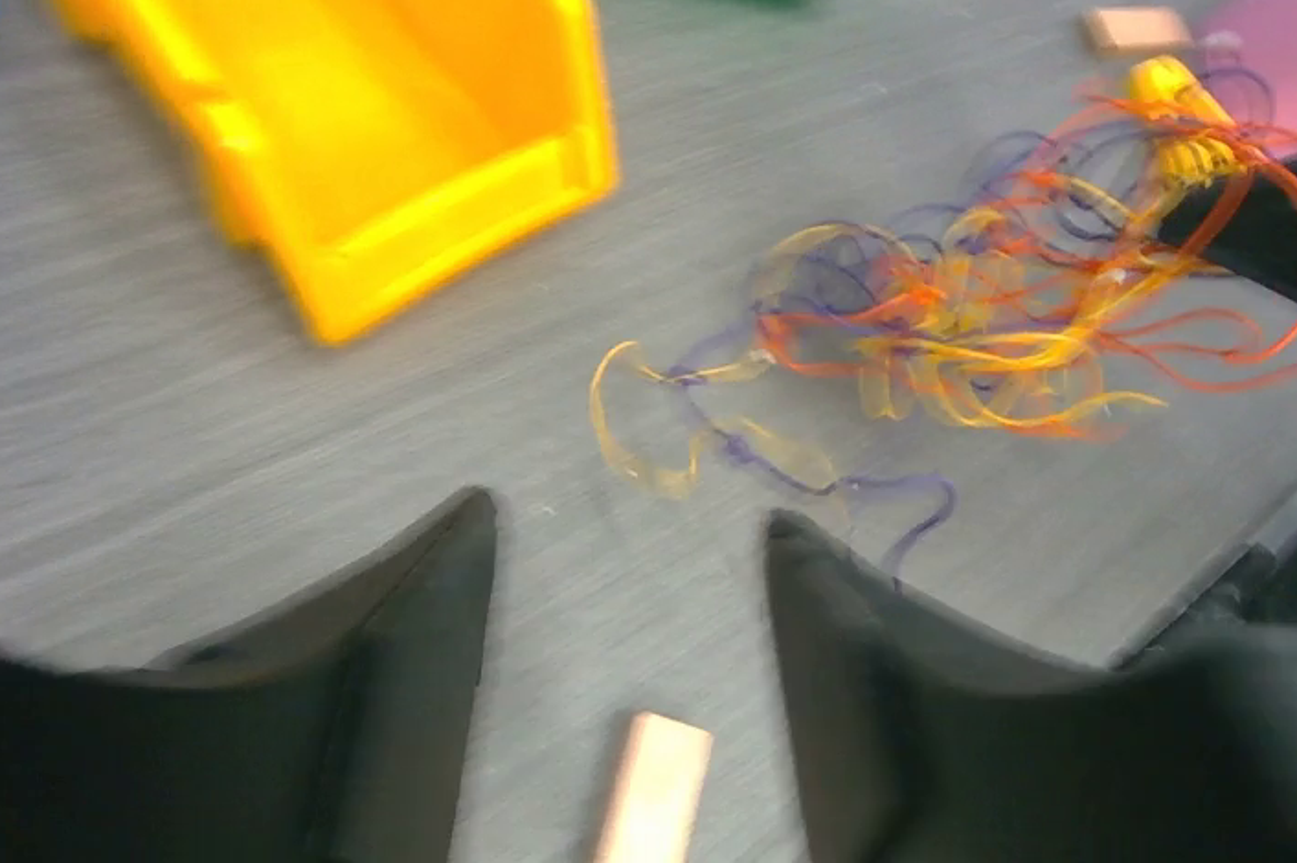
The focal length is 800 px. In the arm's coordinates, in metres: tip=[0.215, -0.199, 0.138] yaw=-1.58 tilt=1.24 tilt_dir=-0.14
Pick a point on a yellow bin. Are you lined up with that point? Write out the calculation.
Yellow bin: at (388, 105)
Where the gripper would land if lowered vertically: (503, 604)
Gap right in the image: about -0.055 m
Gap up in the image: about 0.184 m
Image right, in the arm's axes = (cos(yaw), sin(yaw)) = (cos(-1.58), sin(-1.58)) = (-0.009, -1.000)
Image up, in the arm's axes = (-sin(yaw), cos(yaw)) = (1.000, -0.009)
Move = gap right * image right + gap up * image up = -0.055 * (-0.009, -1.000) + 0.184 * (1.000, -0.009) = (0.184, 0.053) m
Goal = tip + move = (0.215, -0.199) + (0.184, 0.053) = (0.399, -0.146) m
Length of the move = sqrt(0.184^2 + 0.053^2) = 0.191 m
Lined up (within 0.02 m)? 0.191 >= 0.02, so no
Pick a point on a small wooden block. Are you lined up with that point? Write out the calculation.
Small wooden block: at (653, 808)
Where the gripper would land if lowered vertically: (503, 604)
Gap right in the image: about 0.049 m
Gap up in the image: about -0.063 m
Image right, in the arm's axes = (cos(yaw), sin(yaw)) = (cos(-1.58), sin(-1.58)) = (-0.009, -1.000)
Image up, in the arm's axes = (-sin(yaw), cos(yaw)) = (1.000, -0.009)
Move = gap right * image right + gap up * image up = 0.049 * (-0.009, -1.000) + (-0.063) * (1.000, -0.009) = (-0.063, -0.048) m
Goal = tip + move = (0.215, -0.199) + (-0.063, -0.048) = (0.152, -0.247) m
Length of the move = sqrt((-0.063)^2 + (-0.048)^2) = 0.079 m
Lined up (within 0.02 m)? 0.079 >= 0.02, so no
